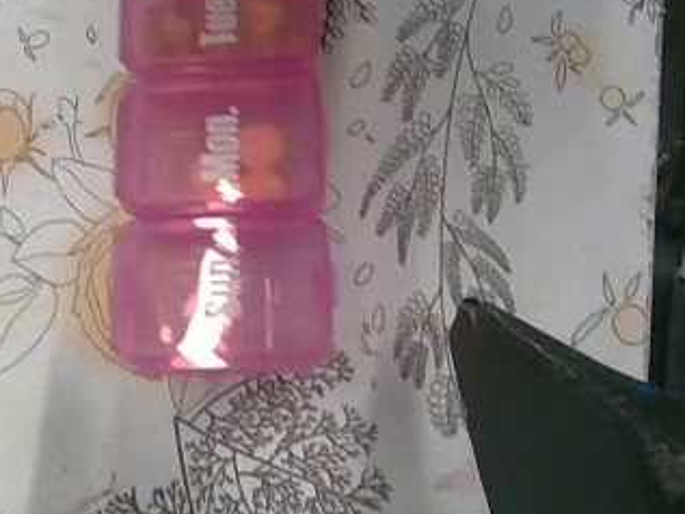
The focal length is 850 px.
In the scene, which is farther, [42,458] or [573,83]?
[573,83]

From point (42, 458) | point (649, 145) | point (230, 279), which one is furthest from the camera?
point (649, 145)

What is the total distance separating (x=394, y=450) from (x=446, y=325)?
2.9 cm

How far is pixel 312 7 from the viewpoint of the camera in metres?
0.165

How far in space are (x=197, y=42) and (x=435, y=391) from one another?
3.51 inches

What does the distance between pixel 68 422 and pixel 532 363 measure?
0.109 m

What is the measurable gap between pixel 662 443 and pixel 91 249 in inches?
5.33

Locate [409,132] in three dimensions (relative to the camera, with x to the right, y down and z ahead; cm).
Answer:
(1.5, -2.9, 19.9)

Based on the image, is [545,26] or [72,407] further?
[545,26]

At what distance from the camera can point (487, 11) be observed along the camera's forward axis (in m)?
0.206

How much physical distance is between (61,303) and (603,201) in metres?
0.124

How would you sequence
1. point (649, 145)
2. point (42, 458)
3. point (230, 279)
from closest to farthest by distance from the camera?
1. point (230, 279)
2. point (42, 458)
3. point (649, 145)

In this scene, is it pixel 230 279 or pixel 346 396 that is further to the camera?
pixel 346 396

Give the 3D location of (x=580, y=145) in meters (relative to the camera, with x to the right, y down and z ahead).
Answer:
(0.053, -0.026, 0.200)

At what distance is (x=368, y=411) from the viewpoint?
186mm

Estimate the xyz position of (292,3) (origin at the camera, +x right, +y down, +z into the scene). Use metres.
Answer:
(-0.010, -0.050, 0.164)

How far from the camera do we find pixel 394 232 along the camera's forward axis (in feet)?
0.637

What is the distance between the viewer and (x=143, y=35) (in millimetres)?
162

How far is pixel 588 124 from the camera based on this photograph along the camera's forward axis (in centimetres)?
20.2

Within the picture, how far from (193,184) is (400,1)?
0.261 ft

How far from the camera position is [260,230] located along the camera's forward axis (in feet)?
0.524

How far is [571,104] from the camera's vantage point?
20.2 cm

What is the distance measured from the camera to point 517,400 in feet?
0.405
